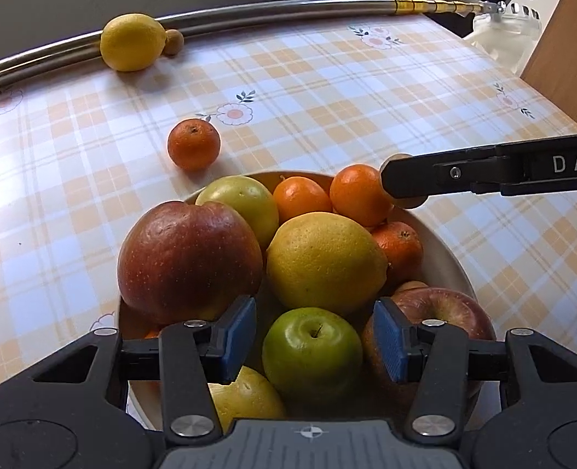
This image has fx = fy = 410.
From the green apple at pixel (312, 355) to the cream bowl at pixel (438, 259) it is 12.5 cm.
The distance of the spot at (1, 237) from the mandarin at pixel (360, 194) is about 23.8 cm.
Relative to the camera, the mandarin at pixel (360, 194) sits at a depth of 23.2 cm.
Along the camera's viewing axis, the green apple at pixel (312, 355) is 15.4 cm out.
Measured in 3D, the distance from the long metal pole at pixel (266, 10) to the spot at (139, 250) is 37.7 cm.
